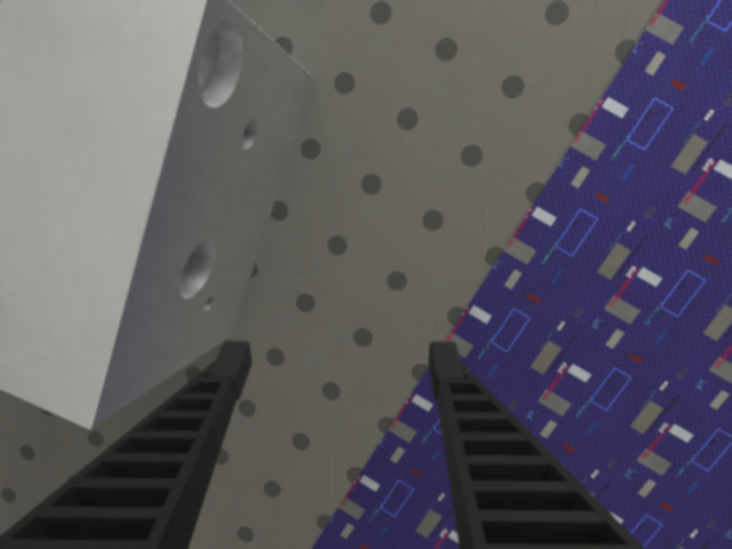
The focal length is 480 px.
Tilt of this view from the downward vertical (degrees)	13 deg
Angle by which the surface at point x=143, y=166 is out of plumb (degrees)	90 deg
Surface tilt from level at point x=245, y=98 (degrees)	90 deg
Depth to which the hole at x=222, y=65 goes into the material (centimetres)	1.1cm
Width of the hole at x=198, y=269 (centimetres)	3.1cm
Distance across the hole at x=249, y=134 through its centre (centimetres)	1.5cm
